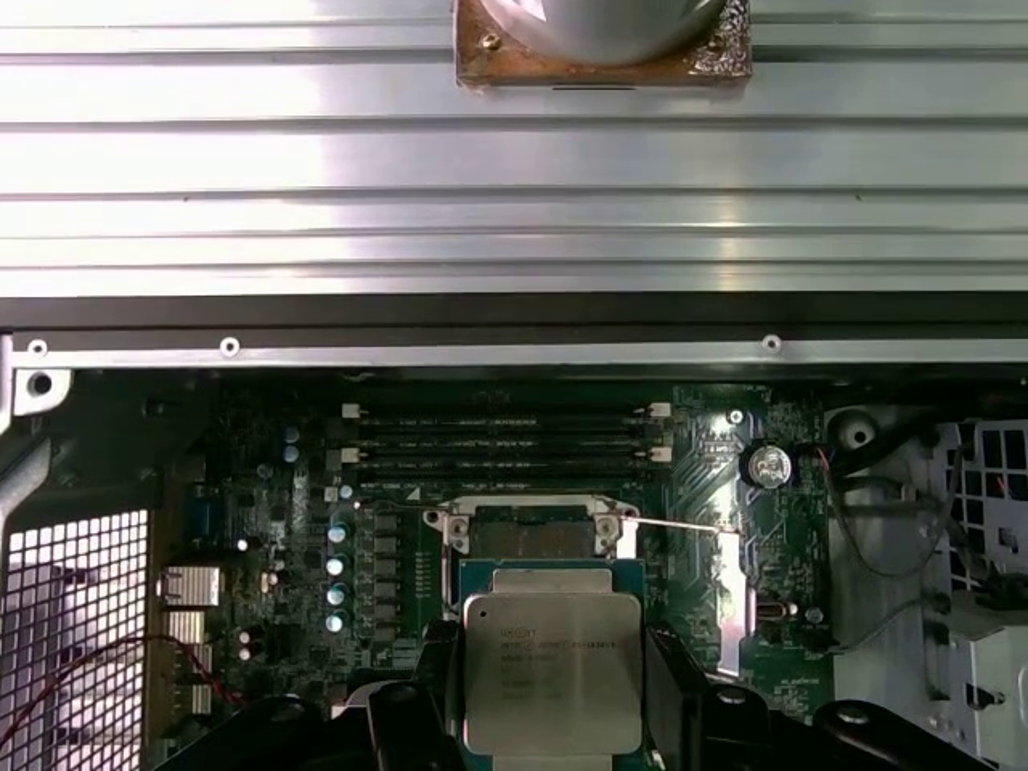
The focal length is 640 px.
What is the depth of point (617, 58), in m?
0.33
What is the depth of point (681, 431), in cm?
30.8
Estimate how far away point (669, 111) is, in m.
0.34
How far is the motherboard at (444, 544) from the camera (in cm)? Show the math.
True size ≈ 30.5 cm
Opposite edges: (184, 543), (826, 547)
Apparent size = sqrt((826 - 184)^2 + (547 - 543)^2) = 642 px
Distance = focal length * true size / apparent size = 640 * 30.5 / 642 = 30.4 cm
